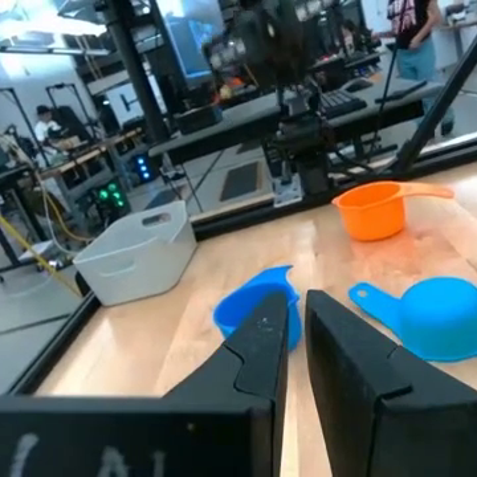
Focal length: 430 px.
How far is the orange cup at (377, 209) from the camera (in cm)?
54.3
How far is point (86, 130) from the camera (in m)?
4.774
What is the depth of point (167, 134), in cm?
118.4
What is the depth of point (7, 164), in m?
3.971
